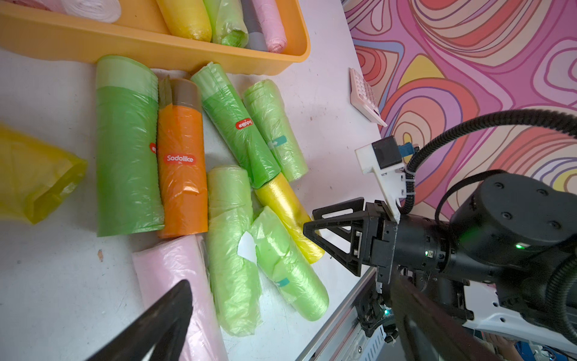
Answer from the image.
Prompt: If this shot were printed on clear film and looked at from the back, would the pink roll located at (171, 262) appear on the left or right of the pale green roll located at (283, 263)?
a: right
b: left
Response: a: right

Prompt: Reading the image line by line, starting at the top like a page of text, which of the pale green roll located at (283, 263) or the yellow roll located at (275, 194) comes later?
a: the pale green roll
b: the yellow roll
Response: a: the pale green roll

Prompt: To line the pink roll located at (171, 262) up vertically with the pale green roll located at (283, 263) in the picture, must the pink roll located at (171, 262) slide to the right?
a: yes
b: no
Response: a: yes

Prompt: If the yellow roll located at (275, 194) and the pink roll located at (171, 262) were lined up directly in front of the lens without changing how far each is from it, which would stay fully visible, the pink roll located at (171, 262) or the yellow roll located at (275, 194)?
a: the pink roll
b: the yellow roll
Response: a: the pink roll

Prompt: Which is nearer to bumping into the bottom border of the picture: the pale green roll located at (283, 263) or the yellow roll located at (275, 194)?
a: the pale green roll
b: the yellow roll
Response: a: the pale green roll

